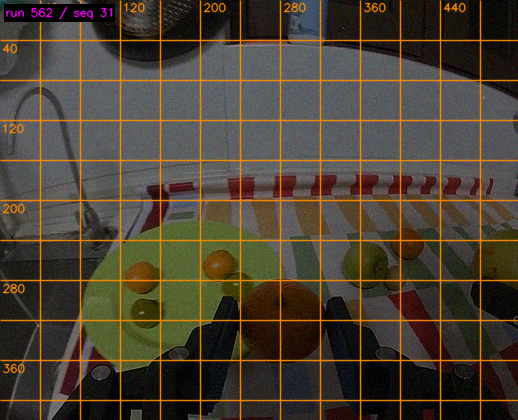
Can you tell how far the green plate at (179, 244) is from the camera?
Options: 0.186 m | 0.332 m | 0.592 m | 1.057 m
0.332 m
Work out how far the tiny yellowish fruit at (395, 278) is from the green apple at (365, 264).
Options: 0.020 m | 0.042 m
0.042 m
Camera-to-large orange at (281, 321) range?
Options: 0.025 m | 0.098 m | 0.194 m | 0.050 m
0.098 m
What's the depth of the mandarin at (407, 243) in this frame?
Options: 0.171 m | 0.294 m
0.294 m
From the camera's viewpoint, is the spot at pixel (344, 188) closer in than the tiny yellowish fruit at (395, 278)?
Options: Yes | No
No
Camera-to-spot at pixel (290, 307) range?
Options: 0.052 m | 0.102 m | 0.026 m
0.102 m
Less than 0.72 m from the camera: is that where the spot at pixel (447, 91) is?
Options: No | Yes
Yes
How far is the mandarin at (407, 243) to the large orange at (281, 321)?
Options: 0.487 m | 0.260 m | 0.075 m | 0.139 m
0.260 m
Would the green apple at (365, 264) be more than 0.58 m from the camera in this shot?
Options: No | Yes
No
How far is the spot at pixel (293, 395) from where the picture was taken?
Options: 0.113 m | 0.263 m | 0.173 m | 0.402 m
0.173 m
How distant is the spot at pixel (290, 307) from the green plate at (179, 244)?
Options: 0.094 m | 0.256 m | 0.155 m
0.256 m
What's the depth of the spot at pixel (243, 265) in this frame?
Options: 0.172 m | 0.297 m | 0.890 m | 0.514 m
0.297 m
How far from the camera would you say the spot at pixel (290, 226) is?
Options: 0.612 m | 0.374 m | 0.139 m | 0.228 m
0.374 m
